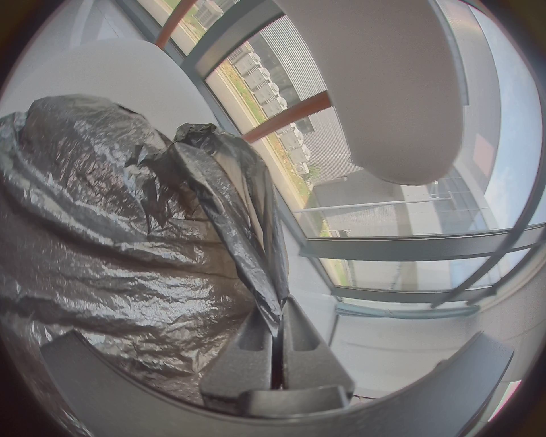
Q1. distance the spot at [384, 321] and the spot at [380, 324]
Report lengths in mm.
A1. ~81 mm.

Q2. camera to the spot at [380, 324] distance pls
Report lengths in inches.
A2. ~62.1 in.

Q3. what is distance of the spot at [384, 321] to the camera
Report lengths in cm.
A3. ~156.4 cm.

